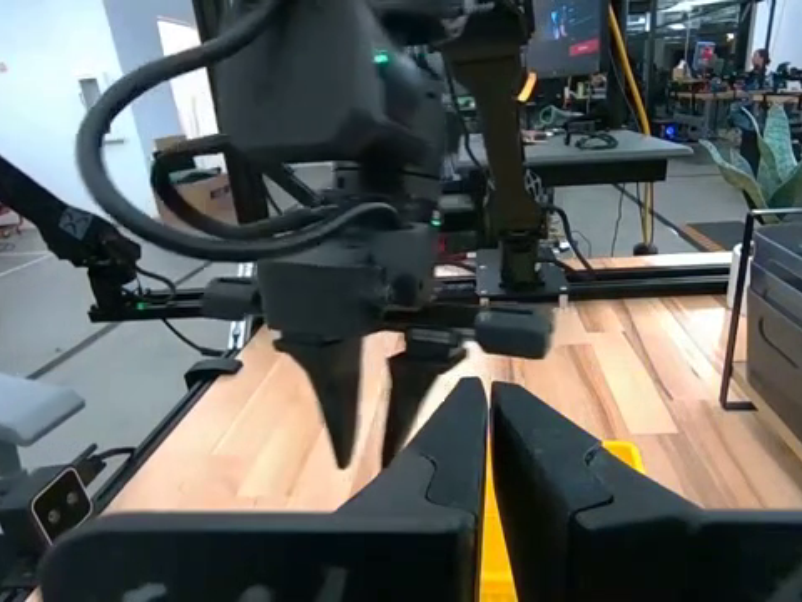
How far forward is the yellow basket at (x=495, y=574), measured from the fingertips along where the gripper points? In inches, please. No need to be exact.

~6 in

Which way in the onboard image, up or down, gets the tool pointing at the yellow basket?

down

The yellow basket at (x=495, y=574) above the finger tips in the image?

no

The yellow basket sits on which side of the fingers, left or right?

right

